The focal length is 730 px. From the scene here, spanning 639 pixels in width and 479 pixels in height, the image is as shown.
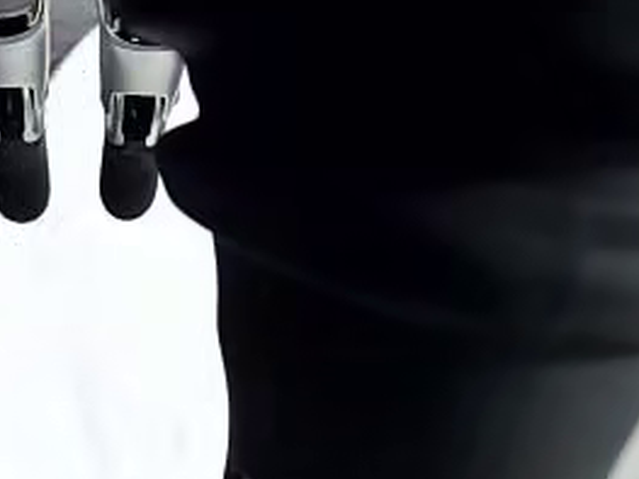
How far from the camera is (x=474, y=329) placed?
5.7 centimetres

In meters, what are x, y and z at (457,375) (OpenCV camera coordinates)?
(0.010, 0.011, 0.059)

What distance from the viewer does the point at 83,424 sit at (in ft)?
1.156

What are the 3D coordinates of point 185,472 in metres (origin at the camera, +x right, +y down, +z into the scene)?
(-0.078, 0.139, 0.421)

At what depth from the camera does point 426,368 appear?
5.9cm

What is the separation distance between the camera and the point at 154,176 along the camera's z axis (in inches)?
7.28

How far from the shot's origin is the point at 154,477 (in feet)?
1.296

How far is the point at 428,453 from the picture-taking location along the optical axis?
6.2cm

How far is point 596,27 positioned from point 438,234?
16 millimetres

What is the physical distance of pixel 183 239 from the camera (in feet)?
1.506

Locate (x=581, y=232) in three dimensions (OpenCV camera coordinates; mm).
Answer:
(18, 0, 56)

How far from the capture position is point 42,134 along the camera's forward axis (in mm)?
182

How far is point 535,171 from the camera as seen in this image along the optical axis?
0.055m
